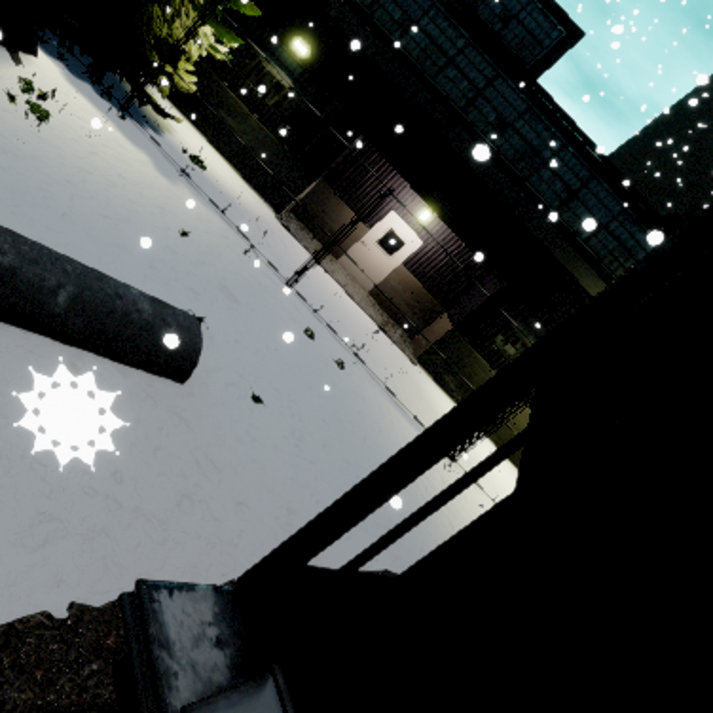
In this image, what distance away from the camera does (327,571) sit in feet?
10.4

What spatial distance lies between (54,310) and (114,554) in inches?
89.7

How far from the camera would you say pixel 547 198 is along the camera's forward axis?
17485 millimetres

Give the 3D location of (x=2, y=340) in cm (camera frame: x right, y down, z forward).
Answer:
(-306, -13, 497)

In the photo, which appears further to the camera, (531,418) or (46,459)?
(46,459)

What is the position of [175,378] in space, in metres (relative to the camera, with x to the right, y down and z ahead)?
(-2.07, 0.24, 6.83)

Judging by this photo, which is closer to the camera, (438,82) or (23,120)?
(23,120)

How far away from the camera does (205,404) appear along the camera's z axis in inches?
280

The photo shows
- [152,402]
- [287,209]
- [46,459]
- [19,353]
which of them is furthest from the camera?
[287,209]

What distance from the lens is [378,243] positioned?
20.0 metres

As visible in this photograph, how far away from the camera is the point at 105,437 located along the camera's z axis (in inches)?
40.9

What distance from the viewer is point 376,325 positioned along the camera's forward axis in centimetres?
1820

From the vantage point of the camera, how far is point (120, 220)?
8515mm

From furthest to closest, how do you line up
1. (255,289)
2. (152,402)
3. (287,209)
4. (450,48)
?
(287,209), (450,48), (255,289), (152,402)

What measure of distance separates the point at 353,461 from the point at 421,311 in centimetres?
1157

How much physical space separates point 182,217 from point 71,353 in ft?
19.3

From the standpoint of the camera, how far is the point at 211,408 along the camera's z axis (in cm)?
716

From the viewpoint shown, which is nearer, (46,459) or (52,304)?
(46,459)

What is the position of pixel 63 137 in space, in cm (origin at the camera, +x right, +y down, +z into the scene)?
(-466, -347, 884)

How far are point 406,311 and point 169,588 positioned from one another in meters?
18.4

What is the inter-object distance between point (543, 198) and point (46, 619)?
54.5 feet

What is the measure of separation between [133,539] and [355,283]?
1565 centimetres

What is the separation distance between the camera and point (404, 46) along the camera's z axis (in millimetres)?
16299
